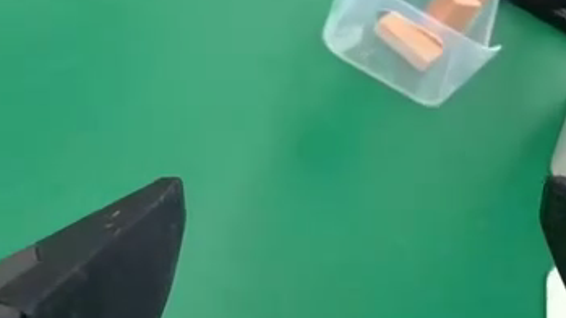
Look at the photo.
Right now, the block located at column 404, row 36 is 13 in from the gripper tips.
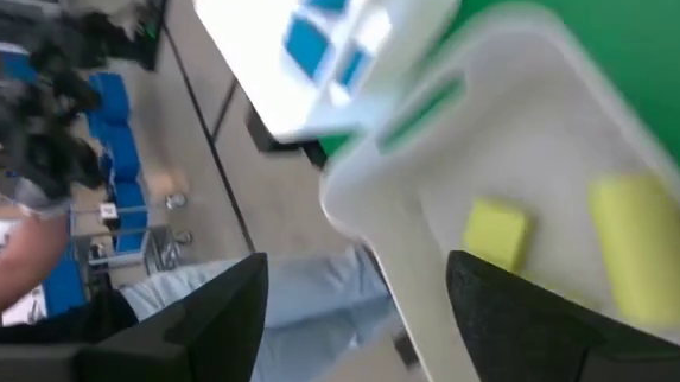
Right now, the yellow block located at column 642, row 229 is 5 in from the gripper tips.
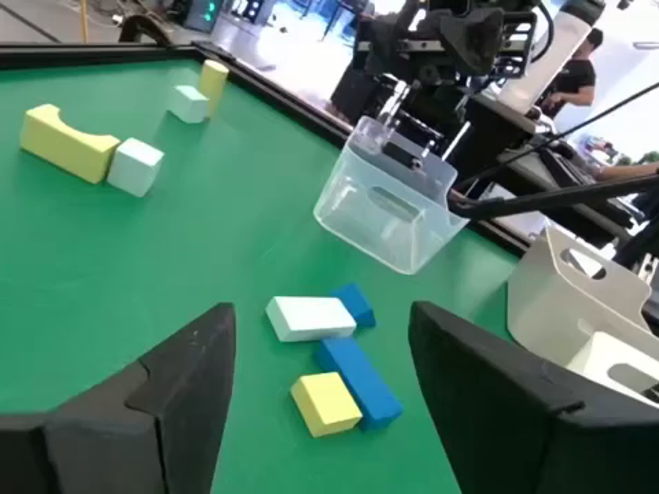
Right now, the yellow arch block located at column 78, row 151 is 11 in from the gripper tips.
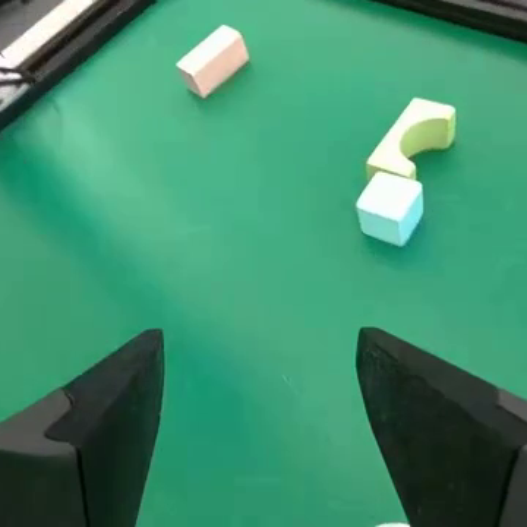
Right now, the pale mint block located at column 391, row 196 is 8 in from the gripper tips.
